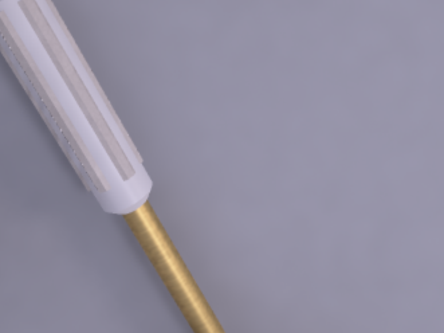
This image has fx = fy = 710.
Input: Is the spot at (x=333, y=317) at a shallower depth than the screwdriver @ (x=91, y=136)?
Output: no
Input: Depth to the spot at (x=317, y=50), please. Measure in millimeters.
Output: Close to 193 mm.
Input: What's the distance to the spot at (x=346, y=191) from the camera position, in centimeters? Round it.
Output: It's roughly 21 cm from the lens.
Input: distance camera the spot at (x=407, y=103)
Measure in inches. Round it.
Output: Close to 8 in.
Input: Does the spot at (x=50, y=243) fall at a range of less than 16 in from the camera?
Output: yes
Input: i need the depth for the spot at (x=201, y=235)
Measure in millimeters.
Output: The spot at (x=201, y=235) sits about 212 mm away.
